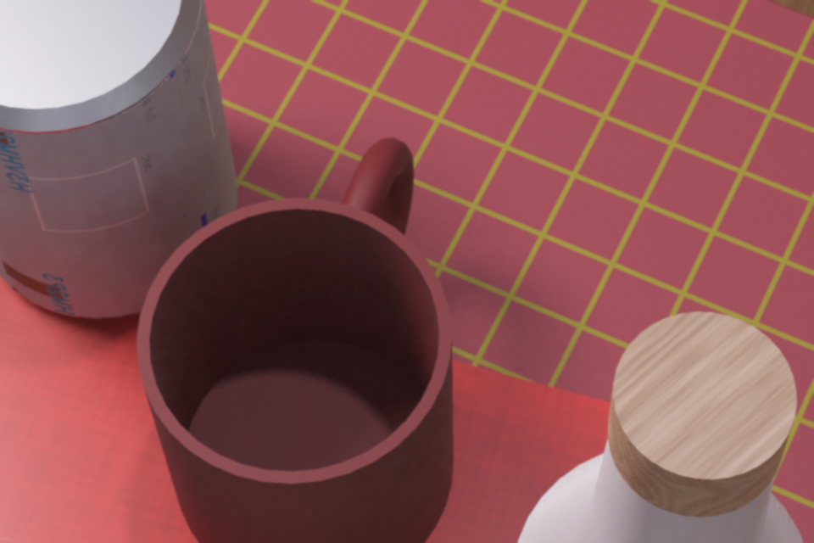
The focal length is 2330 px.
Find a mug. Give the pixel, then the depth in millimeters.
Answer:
[305,369], 636 millimeters

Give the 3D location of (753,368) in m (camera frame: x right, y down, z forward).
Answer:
(0.057, 0.016, 0.384)

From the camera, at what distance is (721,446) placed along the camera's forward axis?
37.8cm

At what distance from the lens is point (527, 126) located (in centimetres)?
67.5

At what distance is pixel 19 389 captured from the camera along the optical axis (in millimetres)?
640

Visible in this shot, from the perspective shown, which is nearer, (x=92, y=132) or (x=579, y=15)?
(x=92, y=132)

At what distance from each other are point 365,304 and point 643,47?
13.3cm

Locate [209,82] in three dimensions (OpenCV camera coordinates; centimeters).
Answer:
(-5.0, -4.8, 59.1)

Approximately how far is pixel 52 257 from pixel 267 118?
0.093m

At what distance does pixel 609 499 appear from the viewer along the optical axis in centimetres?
41.0

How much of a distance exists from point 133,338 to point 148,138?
0.090 metres

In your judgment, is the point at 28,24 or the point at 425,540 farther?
the point at 425,540

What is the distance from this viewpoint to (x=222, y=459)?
54.3 cm

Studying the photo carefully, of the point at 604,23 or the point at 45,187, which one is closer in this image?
the point at 45,187

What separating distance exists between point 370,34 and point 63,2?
145 mm

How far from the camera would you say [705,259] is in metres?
0.654

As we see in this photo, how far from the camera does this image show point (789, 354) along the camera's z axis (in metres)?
0.640

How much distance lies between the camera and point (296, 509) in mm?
554
